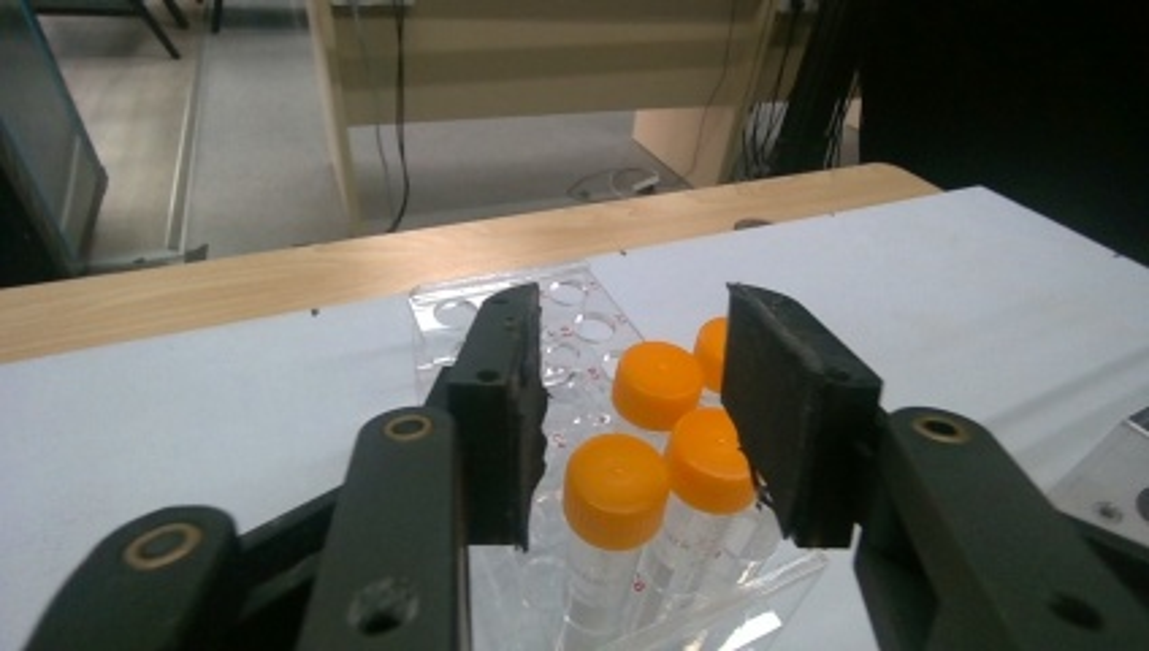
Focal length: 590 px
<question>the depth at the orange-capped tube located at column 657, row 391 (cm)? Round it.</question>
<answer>13 cm</answer>
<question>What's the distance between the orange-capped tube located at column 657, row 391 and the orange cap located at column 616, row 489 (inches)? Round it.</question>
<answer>1 in</answer>
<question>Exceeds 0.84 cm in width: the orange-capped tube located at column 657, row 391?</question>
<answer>yes</answer>
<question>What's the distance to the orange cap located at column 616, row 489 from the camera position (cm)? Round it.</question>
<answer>11 cm</answer>
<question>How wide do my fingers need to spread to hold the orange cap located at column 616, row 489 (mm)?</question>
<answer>20 mm</answer>
